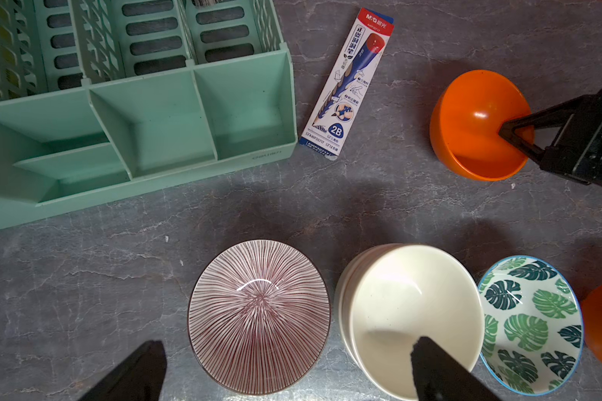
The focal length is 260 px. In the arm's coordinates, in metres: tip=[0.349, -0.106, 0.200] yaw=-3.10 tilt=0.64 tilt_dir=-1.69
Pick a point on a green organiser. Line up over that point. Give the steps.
Green organiser: pixel (80, 127)
Spot straight below the gripper: (268, 288)
Error right in the image ≈ -0.176 m
Error up in the image ≈ 0.140 m
Image right, in the arm's axes = (cos(yaw), sin(yaw)) = (cos(-3.10), sin(-3.10)) = (-0.999, -0.042)
Image up, in the arm's axes = (-sin(yaw), cos(yaw)) = (0.042, -0.999)
Move = error right · image right + error up · image up = -0.176 · (-0.999, -0.042) + 0.140 · (0.042, -0.999) = (0.182, -0.132) m
Target = tip + move = (0.349, -0.106) + (0.182, -0.132) = (0.531, -0.238) m
Length of the move = √(0.182² + (-0.132)²) = 0.225 m
Lined up before moving (within 0.02 m)? 0.225 ≥ 0.02, so no
